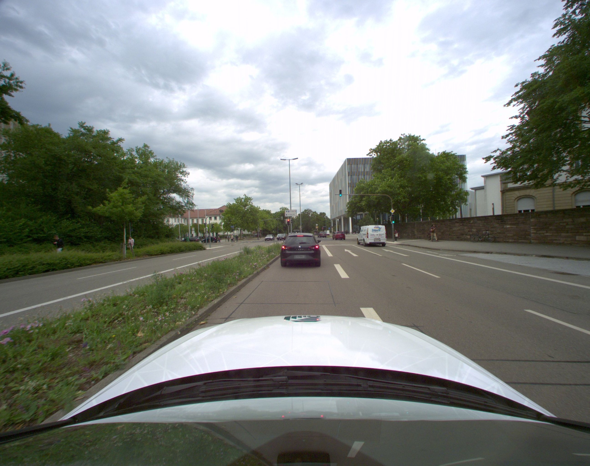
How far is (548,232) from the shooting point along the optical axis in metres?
14.7

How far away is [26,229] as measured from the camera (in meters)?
15.4

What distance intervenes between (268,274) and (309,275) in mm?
1488

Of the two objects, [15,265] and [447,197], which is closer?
[15,265]

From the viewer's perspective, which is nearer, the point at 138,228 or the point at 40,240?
the point at 40,240

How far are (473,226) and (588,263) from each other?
12.4m

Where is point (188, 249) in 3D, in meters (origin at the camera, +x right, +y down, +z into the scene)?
(-11.24, 1.78, 22.51)

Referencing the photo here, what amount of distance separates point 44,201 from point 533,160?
3632cm

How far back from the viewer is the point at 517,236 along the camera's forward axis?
1648cm

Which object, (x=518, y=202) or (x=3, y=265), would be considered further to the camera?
(x=518, y=202)

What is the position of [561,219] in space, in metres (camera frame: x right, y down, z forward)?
(16.58, -0.79, 13.96)

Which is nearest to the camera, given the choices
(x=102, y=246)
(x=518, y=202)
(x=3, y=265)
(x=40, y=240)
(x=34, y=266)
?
(x=3, y=265)

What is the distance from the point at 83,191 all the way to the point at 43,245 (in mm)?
5000

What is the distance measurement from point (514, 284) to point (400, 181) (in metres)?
26.2

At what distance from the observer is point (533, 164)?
13.5 metres

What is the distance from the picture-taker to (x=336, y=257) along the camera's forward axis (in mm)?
12872

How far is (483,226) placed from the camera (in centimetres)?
1927

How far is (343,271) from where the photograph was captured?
8.20 meters

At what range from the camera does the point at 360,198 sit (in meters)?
33.5

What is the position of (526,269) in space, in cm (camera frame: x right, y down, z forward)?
(861, 140, 835)

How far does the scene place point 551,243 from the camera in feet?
47.5

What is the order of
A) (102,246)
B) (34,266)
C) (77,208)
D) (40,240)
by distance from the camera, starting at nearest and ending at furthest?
1. (34,266)
2. (40,240)
3. (77,208)
4. (102,246)

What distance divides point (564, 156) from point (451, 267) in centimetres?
1187
